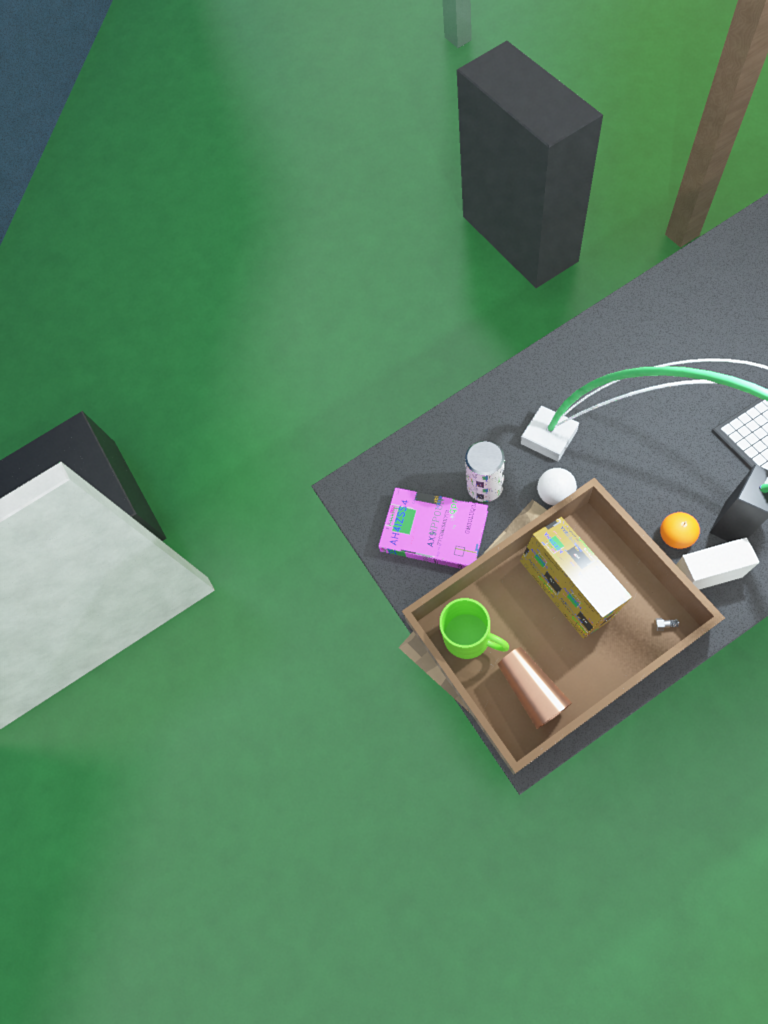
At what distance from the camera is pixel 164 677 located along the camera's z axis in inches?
84.89

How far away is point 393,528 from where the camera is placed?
4.045 feet

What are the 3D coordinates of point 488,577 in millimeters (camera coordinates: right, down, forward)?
(184, 115, 1196)

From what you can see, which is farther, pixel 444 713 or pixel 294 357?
pixel 294 357

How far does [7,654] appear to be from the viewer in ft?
6.089

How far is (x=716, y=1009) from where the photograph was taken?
1641 millimetres

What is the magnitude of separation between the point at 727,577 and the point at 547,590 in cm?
28.8

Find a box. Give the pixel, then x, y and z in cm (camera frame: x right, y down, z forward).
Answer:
(573, 577), at (29.6, 10.2, 106.5)

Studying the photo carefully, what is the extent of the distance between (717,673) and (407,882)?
3.411ft

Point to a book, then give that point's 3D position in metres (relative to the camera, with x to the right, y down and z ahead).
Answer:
(433, 528), at (0.089, 0.030, 1.222)

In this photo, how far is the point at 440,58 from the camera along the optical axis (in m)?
3.101

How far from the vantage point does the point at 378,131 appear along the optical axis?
297.4cm

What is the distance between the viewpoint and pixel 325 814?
6.344ft

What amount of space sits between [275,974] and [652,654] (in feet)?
4.618

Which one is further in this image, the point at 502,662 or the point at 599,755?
the point at 599,755

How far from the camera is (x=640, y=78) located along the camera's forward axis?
2874 millimetres

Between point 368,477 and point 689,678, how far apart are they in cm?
122.2

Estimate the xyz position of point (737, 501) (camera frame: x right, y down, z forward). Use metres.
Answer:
(0.543, -0.016, 1.046)

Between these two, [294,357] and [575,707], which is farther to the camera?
[294,357]
